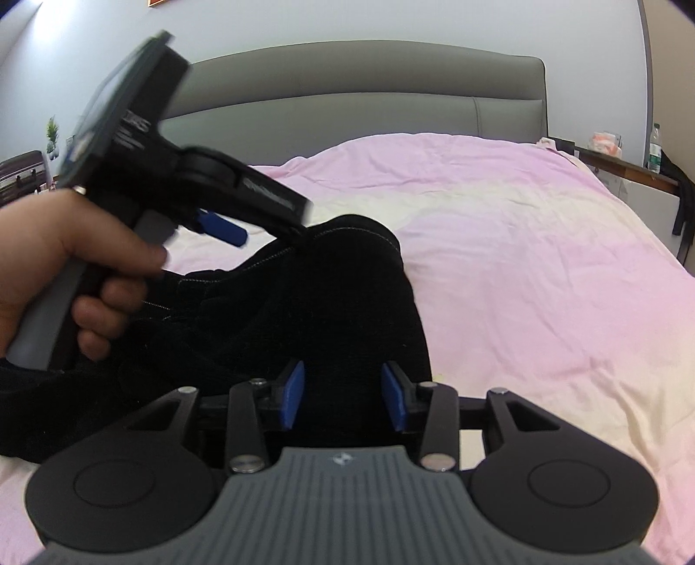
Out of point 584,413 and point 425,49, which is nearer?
point 584,413

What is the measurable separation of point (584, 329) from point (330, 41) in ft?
3.99

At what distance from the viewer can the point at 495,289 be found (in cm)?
28.1

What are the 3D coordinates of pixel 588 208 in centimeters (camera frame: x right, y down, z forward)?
(44.1, -15.1, 45.1)

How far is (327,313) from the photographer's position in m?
0.15

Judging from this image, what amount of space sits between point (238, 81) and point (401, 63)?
59.6cm

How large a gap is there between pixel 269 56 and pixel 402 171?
2.595 feet

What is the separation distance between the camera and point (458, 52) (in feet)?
2.92

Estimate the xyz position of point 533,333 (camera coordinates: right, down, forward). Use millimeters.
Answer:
(151, 33, 227)

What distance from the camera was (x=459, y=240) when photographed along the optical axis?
0.37m

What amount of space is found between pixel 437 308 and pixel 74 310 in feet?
0.83

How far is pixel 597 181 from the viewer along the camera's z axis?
556 millimetres

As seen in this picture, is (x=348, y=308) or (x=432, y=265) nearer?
(x=348, y=308)

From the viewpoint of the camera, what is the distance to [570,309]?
0.25 meters

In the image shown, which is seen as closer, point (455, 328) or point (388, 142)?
point (455, 328)

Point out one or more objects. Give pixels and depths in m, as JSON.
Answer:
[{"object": "pants", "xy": [304, 304], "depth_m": 0.158}]

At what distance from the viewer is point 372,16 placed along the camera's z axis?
3.044ft

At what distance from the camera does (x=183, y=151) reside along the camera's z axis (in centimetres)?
13.2
